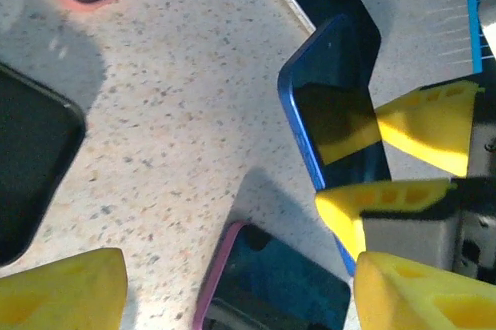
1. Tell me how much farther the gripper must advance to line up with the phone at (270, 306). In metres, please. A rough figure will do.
0.10
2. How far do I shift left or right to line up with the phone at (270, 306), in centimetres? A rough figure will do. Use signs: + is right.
2
